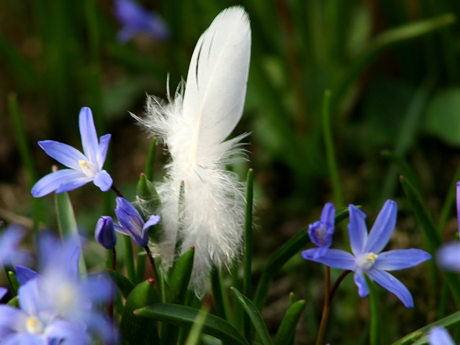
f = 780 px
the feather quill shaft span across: 0.03m
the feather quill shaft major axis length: 0.08m
